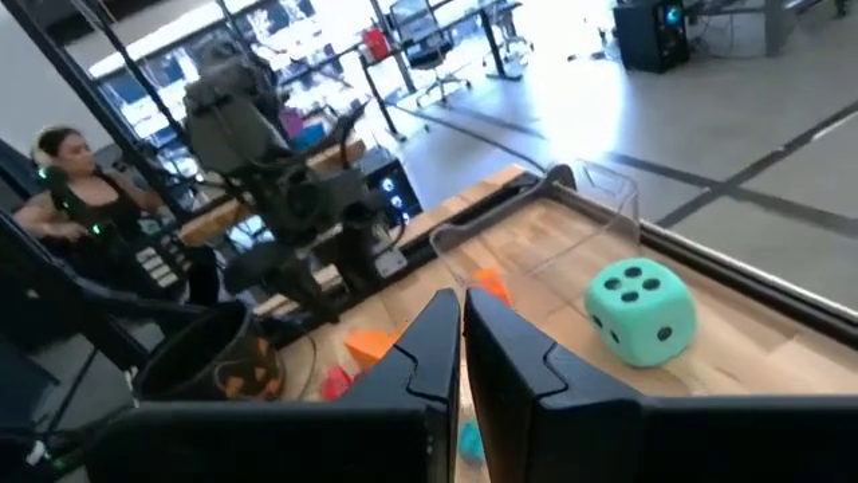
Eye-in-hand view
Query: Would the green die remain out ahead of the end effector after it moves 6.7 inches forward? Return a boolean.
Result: True
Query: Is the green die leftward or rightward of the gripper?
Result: Right.
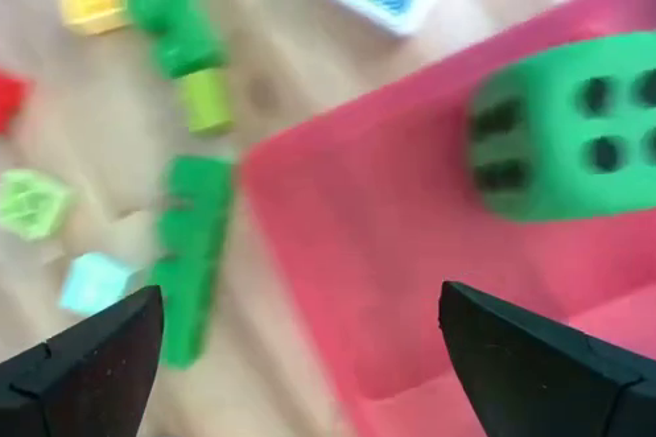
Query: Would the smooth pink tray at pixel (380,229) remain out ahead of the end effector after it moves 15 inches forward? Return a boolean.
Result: False
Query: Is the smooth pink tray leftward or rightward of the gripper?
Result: Right.
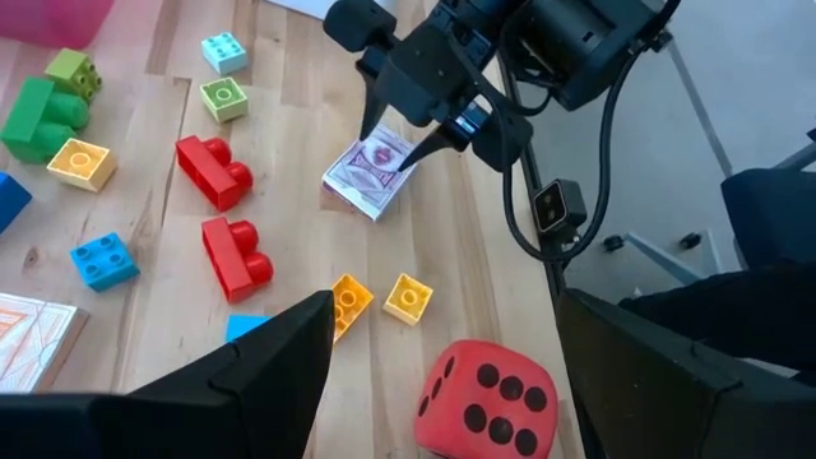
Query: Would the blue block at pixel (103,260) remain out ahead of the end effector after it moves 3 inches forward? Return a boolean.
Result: True
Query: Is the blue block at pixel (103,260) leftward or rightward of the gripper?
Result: Left.
